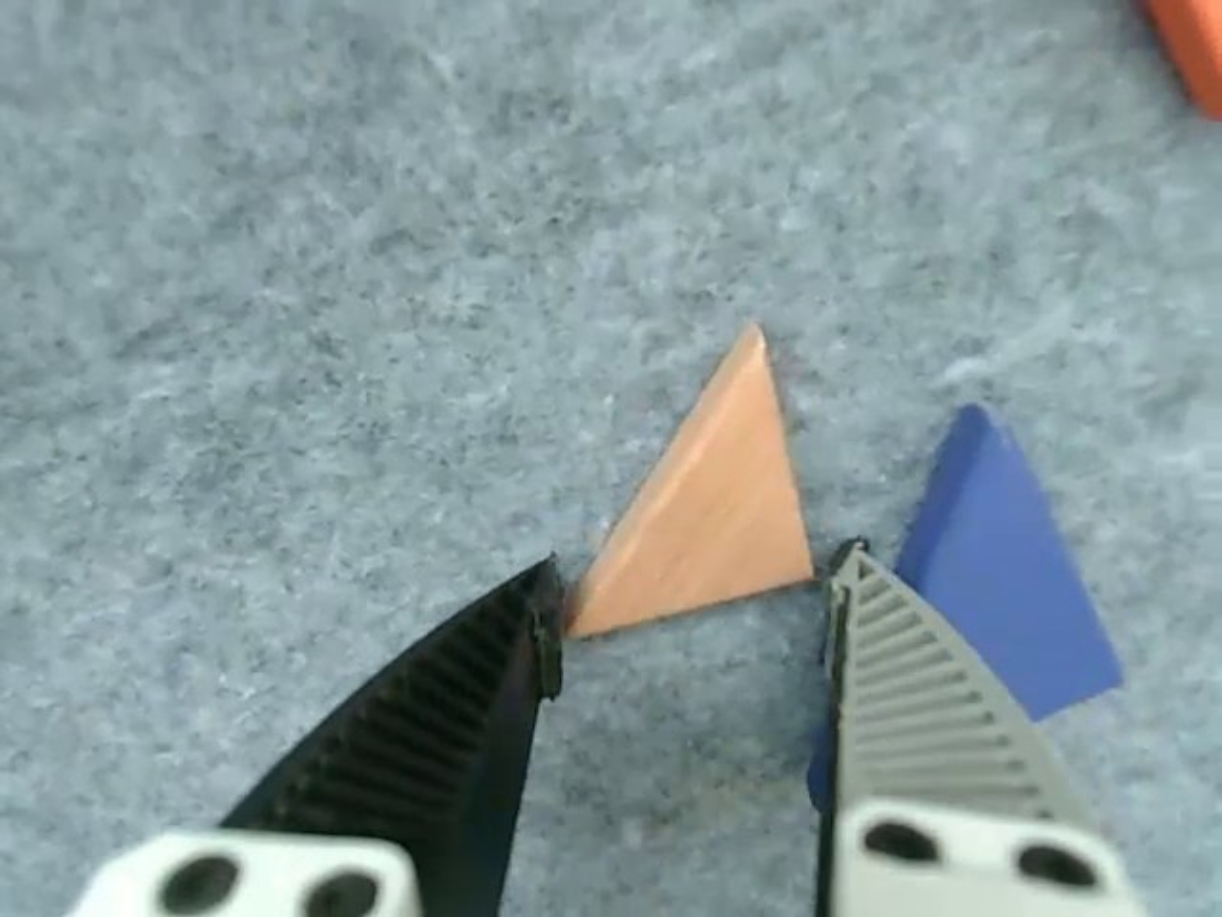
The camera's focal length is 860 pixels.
Input: If a pointer moved straight across the picture from left to right, would it pass the blue triangle at <1003, 564> before the flat tan triangle at <703, 503>?
[A] no
[B] yes
Output: A
Input: If you walked around to the far side and faced the camera, would the flat tan triangle at <703, 503> be on your left or right relative to the blue triangle at <1003, 564>?
[A] left
[B] right
Output: B
